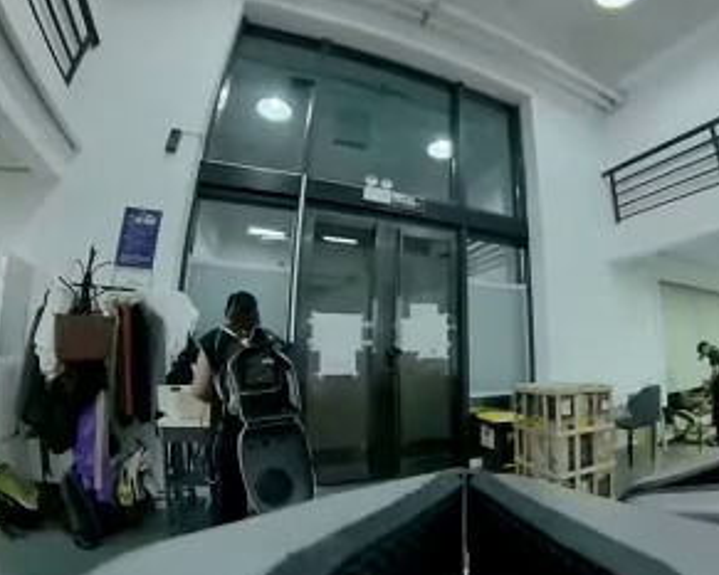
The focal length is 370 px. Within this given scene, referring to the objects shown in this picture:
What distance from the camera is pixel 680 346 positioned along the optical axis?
4106mm

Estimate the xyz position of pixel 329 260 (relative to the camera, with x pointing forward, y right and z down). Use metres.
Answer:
(3.439, -0.272, -0.246)

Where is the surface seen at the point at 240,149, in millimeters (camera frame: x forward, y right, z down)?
(3404, -1122, -1258)

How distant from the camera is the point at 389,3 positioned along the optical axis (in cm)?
345.5

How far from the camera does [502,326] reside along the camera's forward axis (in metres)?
3.79

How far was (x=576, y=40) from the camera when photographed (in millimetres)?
3689

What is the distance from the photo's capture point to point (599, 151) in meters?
4.27

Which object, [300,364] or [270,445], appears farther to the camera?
[300,364]

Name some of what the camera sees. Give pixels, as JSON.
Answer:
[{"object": "backpack", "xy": [258, 405]}]

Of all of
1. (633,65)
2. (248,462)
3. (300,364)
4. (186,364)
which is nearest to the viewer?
(248,462)

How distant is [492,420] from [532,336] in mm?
1152

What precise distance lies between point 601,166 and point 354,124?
131.84 inches

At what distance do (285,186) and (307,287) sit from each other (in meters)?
0.94

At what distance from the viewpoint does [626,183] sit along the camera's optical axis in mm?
3915

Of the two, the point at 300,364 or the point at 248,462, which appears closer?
the point at 248,462

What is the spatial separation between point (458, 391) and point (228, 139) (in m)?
3.23

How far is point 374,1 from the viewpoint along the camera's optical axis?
3.43 m

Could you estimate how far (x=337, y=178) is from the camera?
360.2 centimetres
